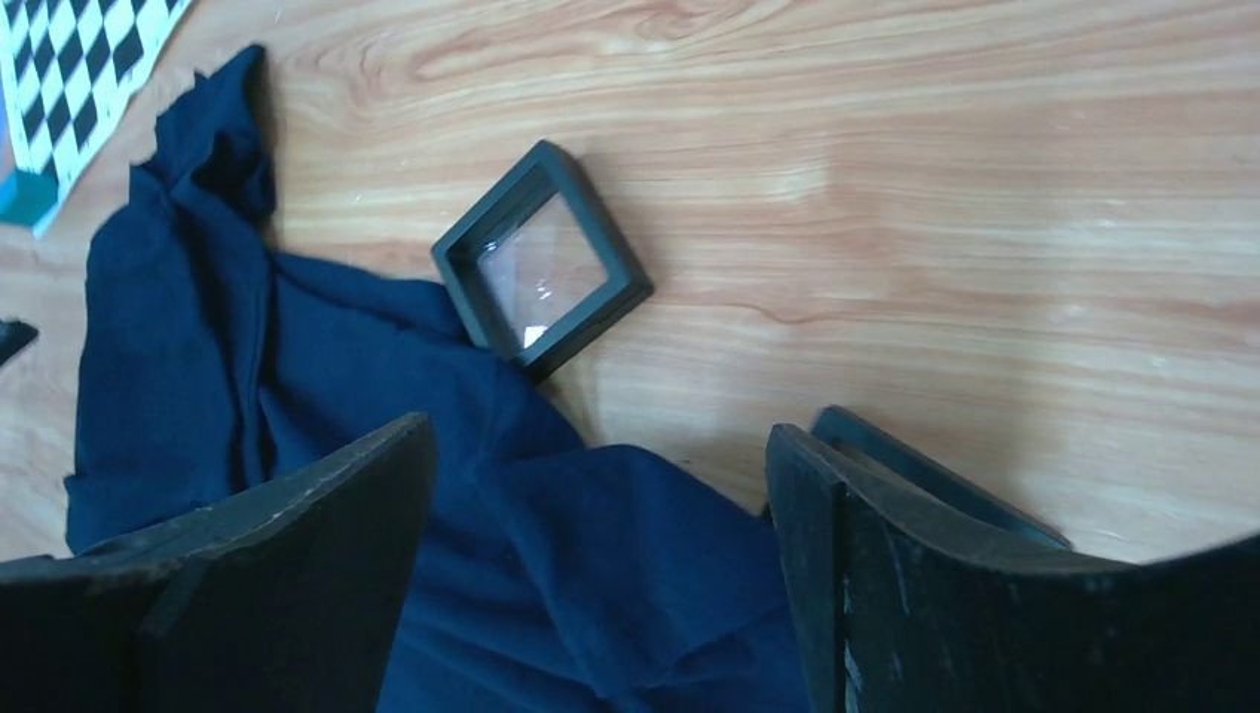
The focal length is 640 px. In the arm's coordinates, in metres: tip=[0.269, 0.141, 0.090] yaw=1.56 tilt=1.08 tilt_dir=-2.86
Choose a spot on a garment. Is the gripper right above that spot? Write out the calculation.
Garment: pixel (596, 600)
Going straight down, the gripper lands at: (720, 430)
Error right in the picture ≈ -0.022 m
Error up in the picture ≈ -0.049 m
Picture right, in the arm's axes = (cos(yaw), sin(yaw)) = (cos(1.56), sin(1.56)) = (0.011, 1.000)
Picture up, in the arm's axes = (-sin(yaw), cos(yaw)) = (-1.000, 0.011)
Move = error right * picture right + error up * picture up = -0.022 * (0.011, 1.000) + (-0.049) * (-1.000, 0.011) = (0.049, -0.023) m
Target = tip + move = (0.269, 0.141) + (0.049, -0.023) = (0.318, 0.118) m
Length of the move = sqrt(0.049^2 + (-0.023)^2) = 0.054 m
Lined up (within 0.02 m)? 0.054 >= 0.02, so no
